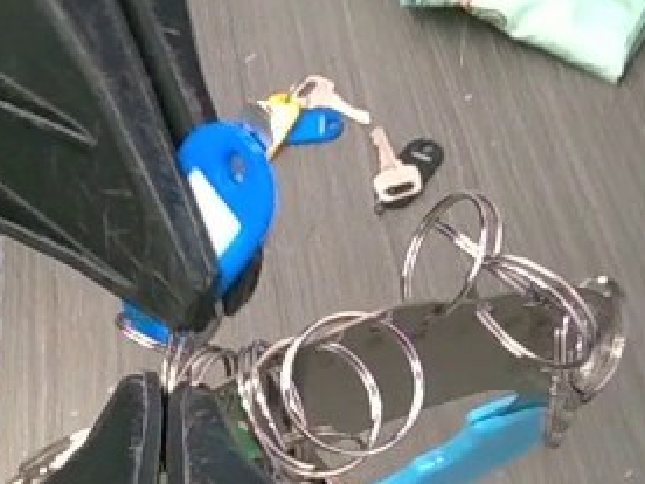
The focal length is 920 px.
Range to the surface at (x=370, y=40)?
22.7 inches
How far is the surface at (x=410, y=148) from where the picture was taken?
20.7 inches
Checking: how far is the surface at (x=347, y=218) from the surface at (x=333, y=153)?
1.8 inches
